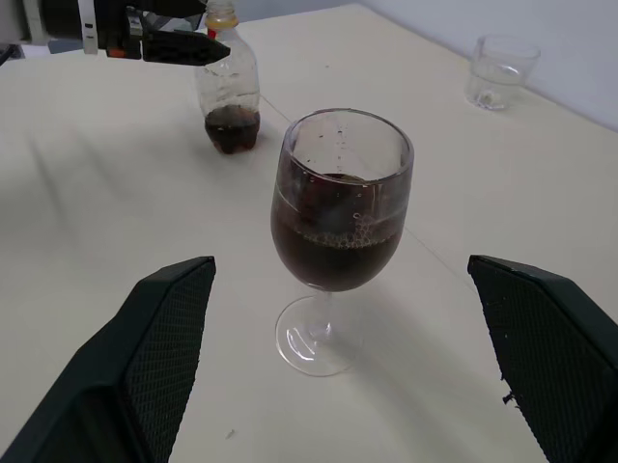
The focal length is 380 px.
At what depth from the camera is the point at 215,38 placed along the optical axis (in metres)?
0.368

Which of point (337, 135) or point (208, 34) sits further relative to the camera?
point (208, 34)

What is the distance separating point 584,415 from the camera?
62mm

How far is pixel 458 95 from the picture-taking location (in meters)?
0.576

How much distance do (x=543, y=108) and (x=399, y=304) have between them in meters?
0.441

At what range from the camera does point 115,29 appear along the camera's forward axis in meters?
0.311

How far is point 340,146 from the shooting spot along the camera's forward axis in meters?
0.204

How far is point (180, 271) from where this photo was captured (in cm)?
8.4

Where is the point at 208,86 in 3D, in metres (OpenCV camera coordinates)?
(-0.097, -0.150, 0.400)

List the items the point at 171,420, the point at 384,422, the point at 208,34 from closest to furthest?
the point at 171,420, the point at 384,422, the point at 208,34

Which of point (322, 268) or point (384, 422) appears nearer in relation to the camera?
point (322, 268)

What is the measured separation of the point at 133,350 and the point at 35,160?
485 millimetres

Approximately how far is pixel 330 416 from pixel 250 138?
31.2cm

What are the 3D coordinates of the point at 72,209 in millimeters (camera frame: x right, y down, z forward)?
(-234, -20, 390)

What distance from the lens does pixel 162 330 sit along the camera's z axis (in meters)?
0.069

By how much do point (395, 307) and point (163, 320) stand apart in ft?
0.916

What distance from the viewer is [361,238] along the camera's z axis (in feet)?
0.592

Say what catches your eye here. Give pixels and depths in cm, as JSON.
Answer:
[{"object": "drink", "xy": [333, 258], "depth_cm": 18.6}]
